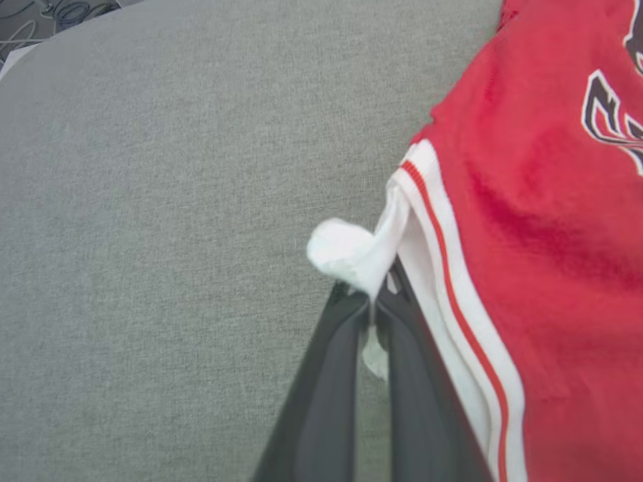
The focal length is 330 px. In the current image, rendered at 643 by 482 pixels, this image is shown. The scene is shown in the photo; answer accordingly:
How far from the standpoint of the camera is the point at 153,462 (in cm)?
16.9

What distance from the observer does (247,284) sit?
0.179 m

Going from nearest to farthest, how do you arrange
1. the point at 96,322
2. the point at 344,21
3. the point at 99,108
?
1. the point at 96,322
2. the point at 344,21
3. the point at 99,108

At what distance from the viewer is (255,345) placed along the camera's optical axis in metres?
0.170

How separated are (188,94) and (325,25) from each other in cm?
10.9

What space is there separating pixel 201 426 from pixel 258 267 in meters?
0.082

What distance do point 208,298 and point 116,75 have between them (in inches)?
8.23

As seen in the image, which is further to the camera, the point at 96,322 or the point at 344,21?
the point at 344,21

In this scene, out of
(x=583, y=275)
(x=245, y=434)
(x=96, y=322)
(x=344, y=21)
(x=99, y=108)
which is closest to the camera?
(x=583, y=275)

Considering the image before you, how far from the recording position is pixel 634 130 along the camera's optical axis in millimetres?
141

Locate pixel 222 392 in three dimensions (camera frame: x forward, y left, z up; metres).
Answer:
(0.168, 0.048, -0.075)

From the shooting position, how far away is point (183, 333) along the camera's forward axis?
0.181 meters

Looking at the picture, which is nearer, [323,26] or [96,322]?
[96,322]

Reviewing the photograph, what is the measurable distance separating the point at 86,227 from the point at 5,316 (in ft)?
0.239

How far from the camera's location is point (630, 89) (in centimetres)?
14.8

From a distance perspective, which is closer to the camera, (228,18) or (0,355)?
(0,355)

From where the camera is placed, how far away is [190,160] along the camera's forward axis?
0.707 ft

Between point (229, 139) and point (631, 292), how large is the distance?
8.91 inches

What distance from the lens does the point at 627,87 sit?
0.148 meters

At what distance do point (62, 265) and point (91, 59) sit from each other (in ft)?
0.623

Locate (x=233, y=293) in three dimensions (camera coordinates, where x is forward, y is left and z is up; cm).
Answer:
(18.0, 4.6, -2.8)

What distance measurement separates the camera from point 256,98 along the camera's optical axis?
0.219 m

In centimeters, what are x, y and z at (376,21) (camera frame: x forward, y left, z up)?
(22.0, -3.8, 15.5)
